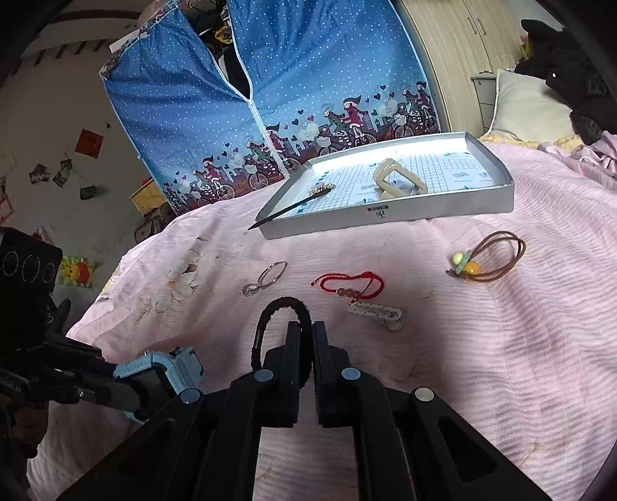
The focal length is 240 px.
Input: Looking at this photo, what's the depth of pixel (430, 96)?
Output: The distance from the camera to pixel (430, 96) is 759 millimeters.
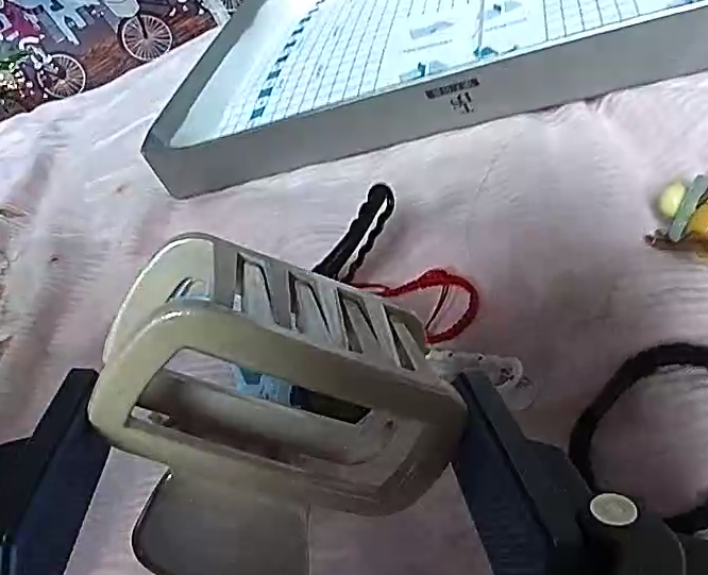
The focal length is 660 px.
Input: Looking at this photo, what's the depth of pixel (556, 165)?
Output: The distance from the camera to pixel (556, 165) is 249 millimeters.
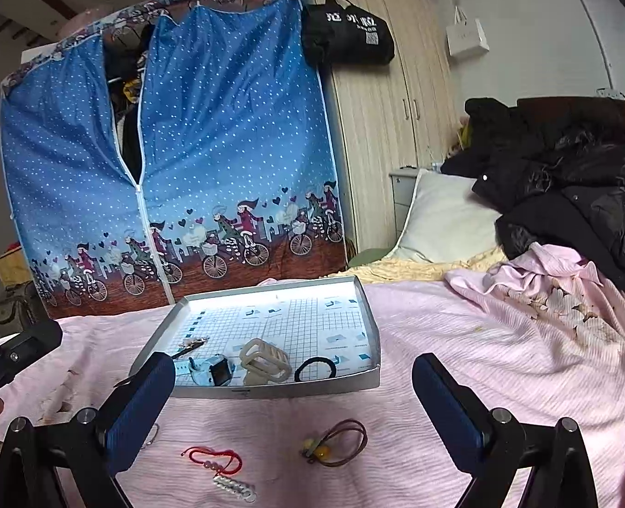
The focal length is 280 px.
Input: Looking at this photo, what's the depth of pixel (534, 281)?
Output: The distance from the camera to pixel (534, 281) is 422 millimeters.
